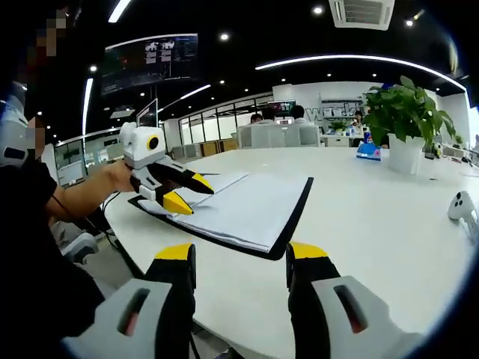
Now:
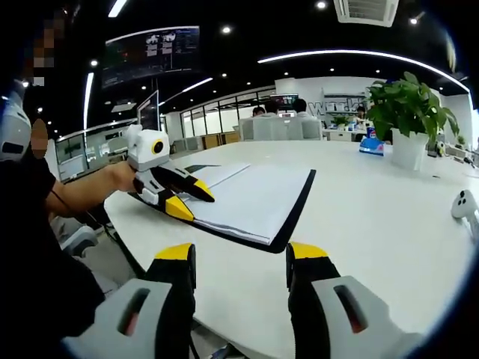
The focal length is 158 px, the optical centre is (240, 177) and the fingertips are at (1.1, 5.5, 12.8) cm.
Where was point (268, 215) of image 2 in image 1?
[266, 223]
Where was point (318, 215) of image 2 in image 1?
[315, 222]
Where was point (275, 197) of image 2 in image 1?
[274, 205]
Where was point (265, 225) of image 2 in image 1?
[264, 233]
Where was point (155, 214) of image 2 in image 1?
[156, 223]
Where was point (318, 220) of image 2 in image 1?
[315, 226]
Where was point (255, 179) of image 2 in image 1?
[254, 187]
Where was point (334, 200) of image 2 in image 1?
[331, 206]
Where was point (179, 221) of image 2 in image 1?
[180, 229]
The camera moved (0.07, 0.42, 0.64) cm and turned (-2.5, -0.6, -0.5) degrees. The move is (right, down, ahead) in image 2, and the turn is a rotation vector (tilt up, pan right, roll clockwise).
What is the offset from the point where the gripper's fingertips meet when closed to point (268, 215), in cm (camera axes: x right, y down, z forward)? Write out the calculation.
Match in image 1: (266, 223)
Lens distortion: small
Corrected for the turn = (266, 223) rotated by (2.5, 0.6, 0.5) degrees = (267, 216)
Disparity in x = 267 - 268 = -1 px, too small to triangulate
Depth by eye: about 22.4 cm
Right of the camera: about 4.0 cm
Down from the camera: about 5.6 cm
From the fingertips = (right, down, depth) - fingertips = (4.0, 5.6, 22.4) - (1.1, 5.5, 12.8) = (2.9, 0.1, 9.6) cm
Between the fingers? no
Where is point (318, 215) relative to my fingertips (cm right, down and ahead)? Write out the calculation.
Match in image 1: (315, 222)
Lens distortion: too large to triangulate
Depth by eye: about 20.5 cm
Right of the camera: about 11.4 cm
Down from the camera: about 5.7 cm
From the fingertips = (right, down, depth) - fingertips = (11.4, 5.7, 20.5) - (1.1, 5.5, 12.8) = (10.3, 0.2, 7.7) cm
Between the fingers? no
